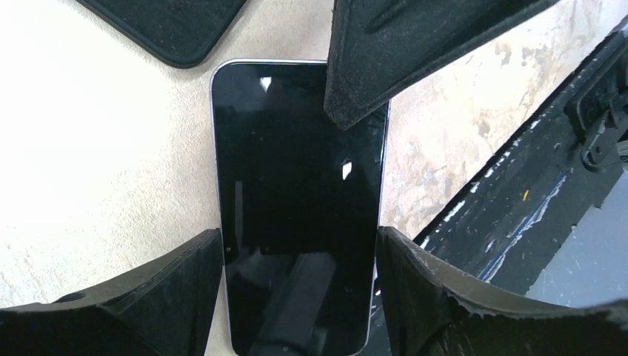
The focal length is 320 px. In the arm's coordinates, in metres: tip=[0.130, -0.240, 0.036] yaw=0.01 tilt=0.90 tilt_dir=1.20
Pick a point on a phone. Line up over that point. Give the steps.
Phone: at (301, 167)
Going straight down, the gripper lands at: (302, 234)
Error right in the picture: about -0.006 m
Error up in the picture: about 0.031 m
Picture right, in the arm's axes = (cos(yaw), sin(yaw)) = (cos(0.01), sin(0.01)) = (1.000, 0.010)
Picture up, in the arm's axes = (-sin(yaw), cos(yaw)) = (-0.010, 1.000)
Move = error right * picture right + error up * picture up = -0.006 * (1.000, 0.010) + 0.031 * (-0.010, 1.000) = (-0.006, 0.031) m
Goal = tip + move = (0.130, -0.240) + (-0.006, 0.031) = (0.124, -0.209) m
Length of the move = sqrt((-0.006)^2 + 0.031^2) = 0.032 m
Lined up before the move (within 0.02 m)? 0.032 >= 0.02, so no
